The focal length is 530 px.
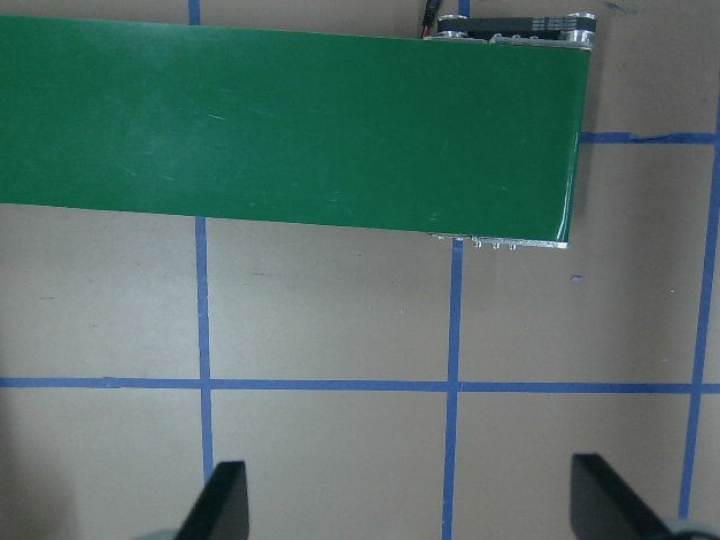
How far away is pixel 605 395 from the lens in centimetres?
52.2

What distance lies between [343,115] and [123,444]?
0.397 metres

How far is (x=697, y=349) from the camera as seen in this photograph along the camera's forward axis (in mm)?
512

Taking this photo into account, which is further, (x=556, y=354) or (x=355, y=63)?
(x=556, y=354)

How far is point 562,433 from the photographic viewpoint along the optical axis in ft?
1.735

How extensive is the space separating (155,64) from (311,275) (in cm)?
22.3

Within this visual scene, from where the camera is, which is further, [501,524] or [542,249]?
[501,524]

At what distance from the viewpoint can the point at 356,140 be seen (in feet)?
1.404

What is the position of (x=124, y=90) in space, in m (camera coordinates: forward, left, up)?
(0.429, 0.189, 0.145)

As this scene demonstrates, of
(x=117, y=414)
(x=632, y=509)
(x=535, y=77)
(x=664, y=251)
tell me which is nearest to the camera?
(x=632, y=509)

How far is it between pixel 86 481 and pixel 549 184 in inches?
21.19

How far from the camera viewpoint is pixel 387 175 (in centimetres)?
43.0

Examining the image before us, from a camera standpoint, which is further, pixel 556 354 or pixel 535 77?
pixel 556 354

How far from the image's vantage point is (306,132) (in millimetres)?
429

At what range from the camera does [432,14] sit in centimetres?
46.9

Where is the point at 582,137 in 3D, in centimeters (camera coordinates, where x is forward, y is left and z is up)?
(48.7, -20.6, 12.3)

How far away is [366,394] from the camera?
1.738 feet

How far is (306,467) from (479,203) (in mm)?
317

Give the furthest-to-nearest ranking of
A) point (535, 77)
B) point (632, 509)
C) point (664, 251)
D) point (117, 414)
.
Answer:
point (117, 414) > point (664, 251) > point (535, 77) > point (632, 509)

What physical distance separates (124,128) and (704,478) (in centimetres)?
64.0

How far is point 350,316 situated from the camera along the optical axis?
0.519 meters

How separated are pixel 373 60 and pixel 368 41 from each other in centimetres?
1.5

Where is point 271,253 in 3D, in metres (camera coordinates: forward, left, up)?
(0.512, 0.085, 0.016)
